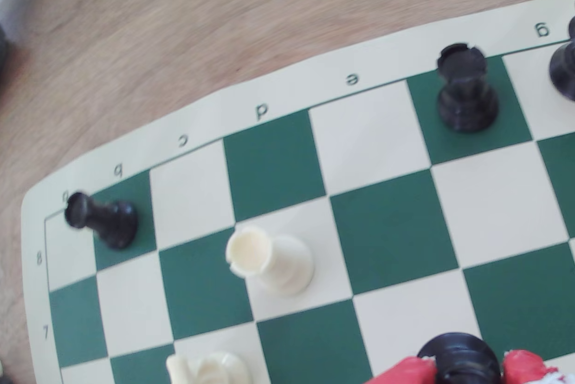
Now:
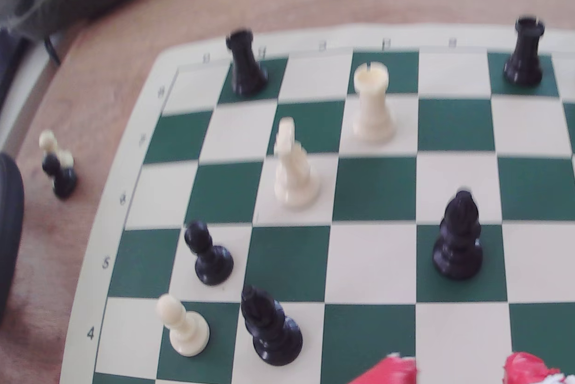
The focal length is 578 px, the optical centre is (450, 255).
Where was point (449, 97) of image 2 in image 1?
[371, 182]
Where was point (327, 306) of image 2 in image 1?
out of view
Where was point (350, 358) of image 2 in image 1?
out of view
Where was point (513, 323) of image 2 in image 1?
out of view
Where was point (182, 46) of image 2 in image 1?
[40, 180]
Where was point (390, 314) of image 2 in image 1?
out of view
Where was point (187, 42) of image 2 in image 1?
[43, 172]
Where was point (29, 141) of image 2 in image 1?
out of view
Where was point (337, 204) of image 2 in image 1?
out of view
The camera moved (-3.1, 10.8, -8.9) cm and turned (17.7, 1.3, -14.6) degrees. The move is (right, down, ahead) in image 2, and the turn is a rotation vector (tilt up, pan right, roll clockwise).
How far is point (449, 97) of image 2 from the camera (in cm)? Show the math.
In image 1: (371, 182)
Lens distortion: too large to triangulate
Depth ≈ 28.0 cm
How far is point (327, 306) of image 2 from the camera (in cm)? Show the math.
In image 1: out of view, so can't triangulate
Depth ≈ 22.6 cm
